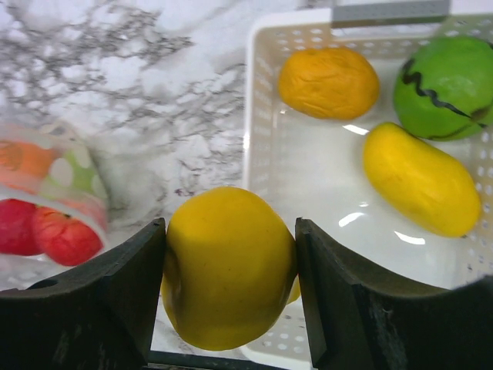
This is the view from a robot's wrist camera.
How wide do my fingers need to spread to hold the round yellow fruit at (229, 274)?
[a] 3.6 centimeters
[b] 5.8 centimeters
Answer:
[b] 5.8 centimeters
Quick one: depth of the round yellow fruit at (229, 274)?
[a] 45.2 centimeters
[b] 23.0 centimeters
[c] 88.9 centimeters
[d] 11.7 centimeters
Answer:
[d] 11.7 centimeters
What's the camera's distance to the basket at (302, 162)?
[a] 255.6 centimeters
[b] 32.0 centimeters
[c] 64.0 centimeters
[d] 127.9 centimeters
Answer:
[b] 32.0 centimeters
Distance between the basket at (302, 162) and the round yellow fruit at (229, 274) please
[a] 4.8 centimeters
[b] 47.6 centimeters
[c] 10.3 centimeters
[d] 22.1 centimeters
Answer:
[d] 22.1 centimeters
